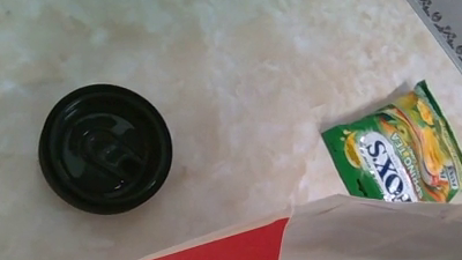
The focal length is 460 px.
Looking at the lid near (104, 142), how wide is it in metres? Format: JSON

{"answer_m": 0.089}

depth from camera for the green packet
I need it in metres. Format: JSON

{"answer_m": 0.455}

